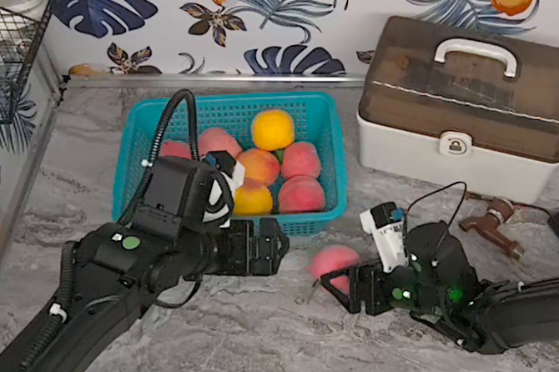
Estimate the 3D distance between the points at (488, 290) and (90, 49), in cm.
88.9
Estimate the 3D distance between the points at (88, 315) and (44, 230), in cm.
58.2
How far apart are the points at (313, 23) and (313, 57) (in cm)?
7.4
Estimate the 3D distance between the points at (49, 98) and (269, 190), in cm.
56.1
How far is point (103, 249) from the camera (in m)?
0.564
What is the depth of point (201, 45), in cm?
122.4
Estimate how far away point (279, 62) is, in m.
1.260
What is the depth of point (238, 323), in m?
0.926
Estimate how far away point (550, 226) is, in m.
1.027
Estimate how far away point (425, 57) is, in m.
0.982
